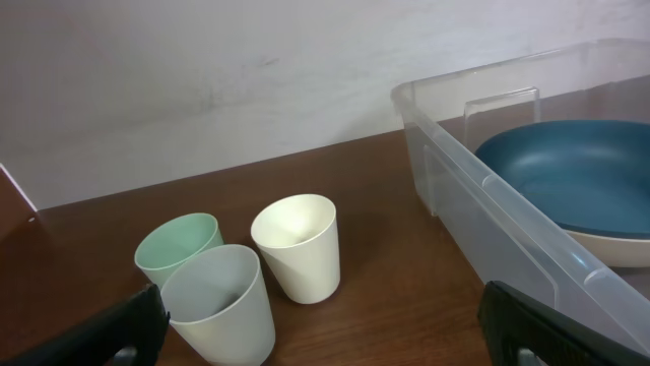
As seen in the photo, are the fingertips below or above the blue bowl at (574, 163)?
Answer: The fingertips appear below the blue bowl at (574, 163) in the photo.
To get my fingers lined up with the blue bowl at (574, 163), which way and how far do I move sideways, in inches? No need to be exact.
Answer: Close to 11 inches to the right.
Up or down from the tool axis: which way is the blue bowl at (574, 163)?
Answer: The gripper should go down.
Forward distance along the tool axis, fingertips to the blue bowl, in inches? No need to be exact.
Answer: Approximately 11 inches.
